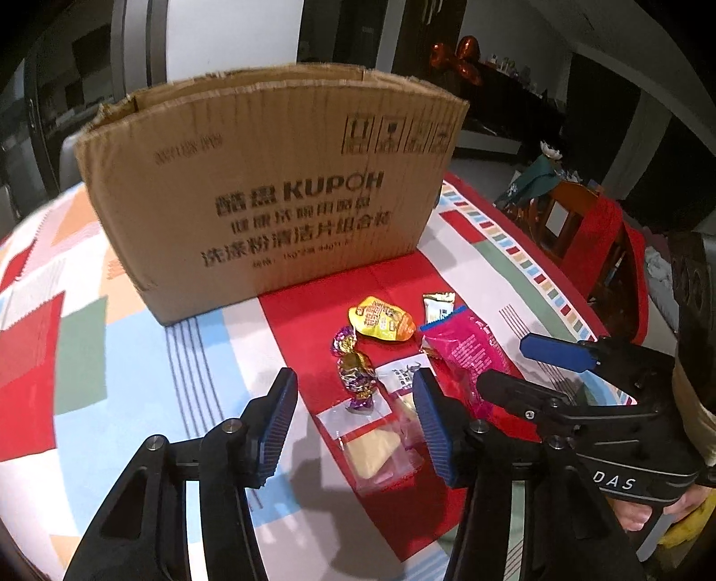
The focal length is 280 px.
Operator: What's the camera's distance to the yellow pouch at (379,320), in metres? Just the number.
Robot: 0.183
Operator: Estimate the distance between the camera and the purple-gold candy at (353,368). In metres, please. Just the number.
Robot: 0.159
Operator: camera to pixel (349,157) distance pls
In metres, please. Just the number.
Robot: 0.138
Operator: Of the two, pixel (138,210) and the open cardboard box at (268,191), which one is farther back?
Robot: open cardboard box at (268,191)
